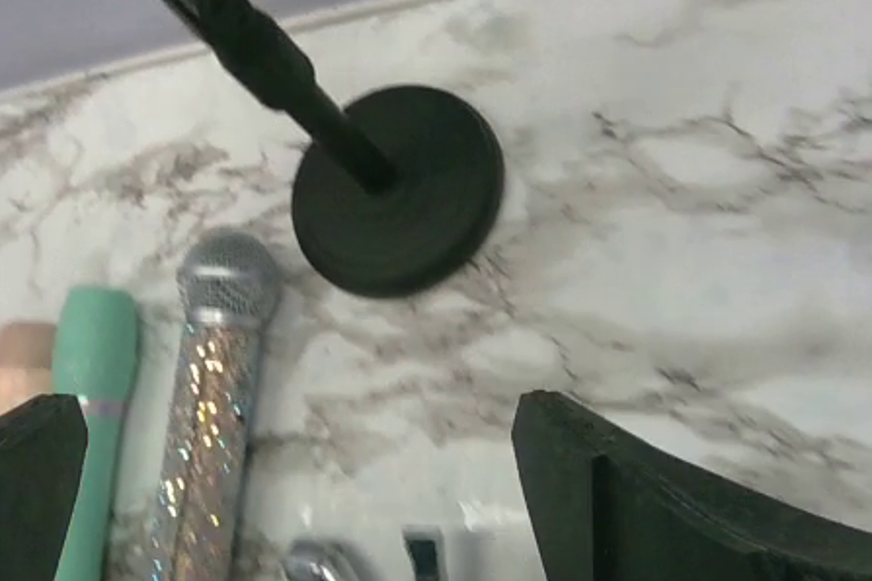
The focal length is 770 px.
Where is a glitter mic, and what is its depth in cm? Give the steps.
Pixel: (227, 277)
Opposite edges: (160, 479), (240, 488)
Size in pixels = √((240 - 160)² + (488 - 479)²) = 81 px
Real size ≈ 3.8 cm
Depth = focal length × real size / size in pixels = 770 × 3.8 / 81 = 36.1 cm
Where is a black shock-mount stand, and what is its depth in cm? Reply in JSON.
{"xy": [398, 180], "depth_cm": 36.5}
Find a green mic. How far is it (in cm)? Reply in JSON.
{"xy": [96, 336], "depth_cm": 40.6}
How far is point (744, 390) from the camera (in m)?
0.29
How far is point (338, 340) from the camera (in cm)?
38.0
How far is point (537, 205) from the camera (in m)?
0.35
